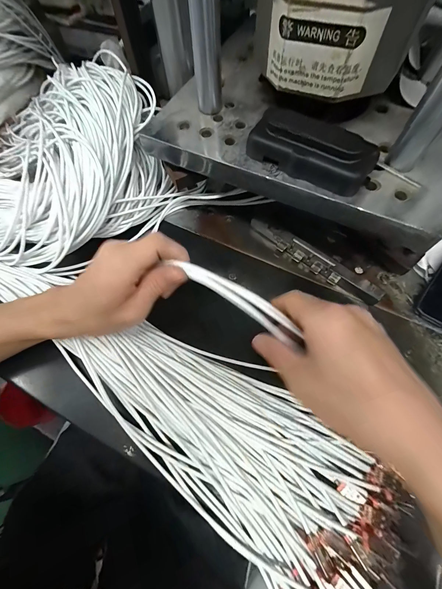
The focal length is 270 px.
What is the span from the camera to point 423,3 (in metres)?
0.17

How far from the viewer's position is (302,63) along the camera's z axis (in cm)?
20.5

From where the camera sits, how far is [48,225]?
31.0cm

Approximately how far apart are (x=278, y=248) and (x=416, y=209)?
0.492 feet

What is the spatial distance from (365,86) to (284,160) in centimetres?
8.2

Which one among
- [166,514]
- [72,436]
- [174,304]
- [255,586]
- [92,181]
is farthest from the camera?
[255,586]

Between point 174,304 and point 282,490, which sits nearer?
point 282,490

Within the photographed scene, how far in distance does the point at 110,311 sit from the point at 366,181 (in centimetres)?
24.1

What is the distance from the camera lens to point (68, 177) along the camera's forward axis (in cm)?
28.3

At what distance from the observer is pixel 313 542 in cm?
20.6

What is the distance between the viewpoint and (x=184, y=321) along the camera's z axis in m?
0.35

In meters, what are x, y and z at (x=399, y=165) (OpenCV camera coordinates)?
(0.153, -0.110, 0.226)

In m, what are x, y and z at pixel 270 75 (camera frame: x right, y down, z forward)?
(0.043, -0.189, 0.229)

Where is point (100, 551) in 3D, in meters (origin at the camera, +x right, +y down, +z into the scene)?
(-0.160, 0.341, 0.352)

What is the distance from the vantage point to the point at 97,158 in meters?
0.28

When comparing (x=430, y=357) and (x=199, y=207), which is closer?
(x=430, y=357)

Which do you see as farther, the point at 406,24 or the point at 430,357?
the point at 430,357

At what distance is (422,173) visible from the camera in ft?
0.74

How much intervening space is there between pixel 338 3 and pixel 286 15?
3.5 centimetres

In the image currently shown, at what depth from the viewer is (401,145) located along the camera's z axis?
218 mm

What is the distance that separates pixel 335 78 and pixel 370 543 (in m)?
0.36

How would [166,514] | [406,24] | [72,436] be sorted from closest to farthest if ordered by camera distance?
1. [406,24]
2. [166,514]
3. [72,436]

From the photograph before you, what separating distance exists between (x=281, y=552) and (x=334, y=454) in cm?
8.7
